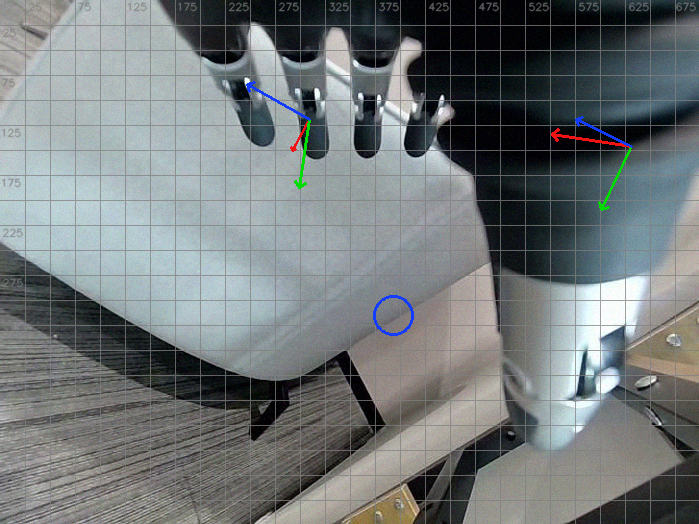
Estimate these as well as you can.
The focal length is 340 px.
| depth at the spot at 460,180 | 428 mm |
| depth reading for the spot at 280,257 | 447 mm |
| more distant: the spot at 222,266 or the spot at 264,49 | the spot at 222,266 |
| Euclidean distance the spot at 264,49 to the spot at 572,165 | 368 mm |
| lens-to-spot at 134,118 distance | 349 mm |
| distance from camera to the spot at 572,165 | 52 mm |
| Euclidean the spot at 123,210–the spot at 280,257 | 182 mm |
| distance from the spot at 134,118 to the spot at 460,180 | 367 mm |
